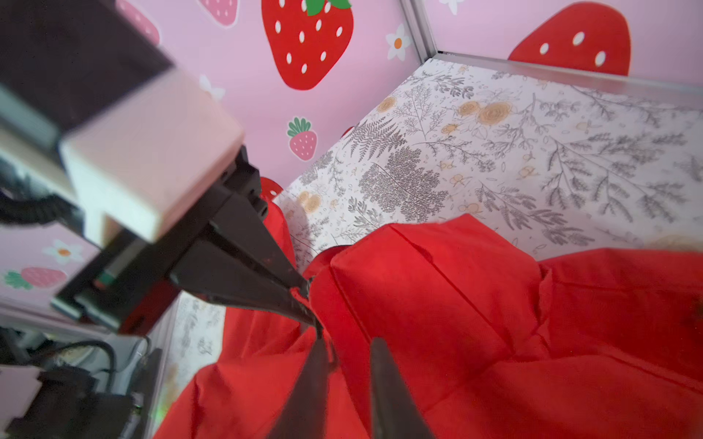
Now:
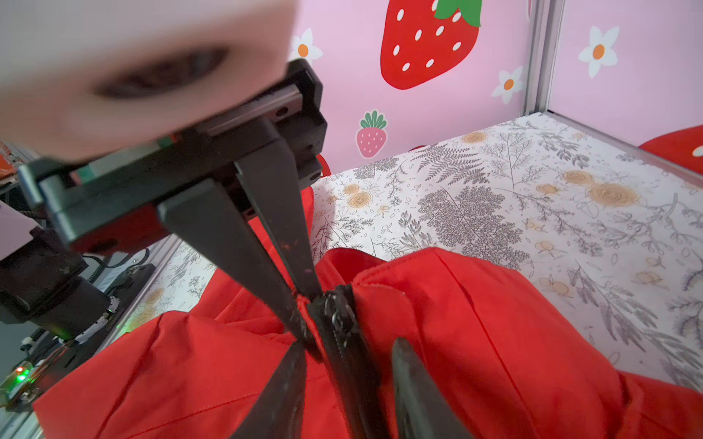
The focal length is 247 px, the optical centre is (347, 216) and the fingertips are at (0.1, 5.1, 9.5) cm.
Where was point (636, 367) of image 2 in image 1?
[528, 242]
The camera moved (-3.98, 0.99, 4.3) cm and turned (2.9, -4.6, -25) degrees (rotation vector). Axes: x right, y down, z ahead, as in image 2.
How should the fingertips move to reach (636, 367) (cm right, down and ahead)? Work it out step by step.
Match in image 1: (528, 242)
Lens distortion: small
Without the rotation = (528, 242) rotated by (-2.9, 4.6, 25) degrees = (529, 341)
Shift in x = 529 - 636 = -107 px
Pixels from centre = 529 - 347 = 182 px
Depth = (focal length · move right - pixels from centre · move ahead) / shift = (247 · (-3.98) - 182 · 4.3) / (-107) = (-983.06 - 782.6) / (-107) = -1765.66 / (-107) = 16.5 cm
Right of the camera ≈ 19.4 cm
Down from the camera ≈ 9.5 cm
From the fingertips = (right, down, depth) - fingertips = (19.4, 9.5, 16.5) - (0.1, 5.1, 9.5) = (19.3, 4.4, 7.0) cm
Would closing now pinch that exact spot? no
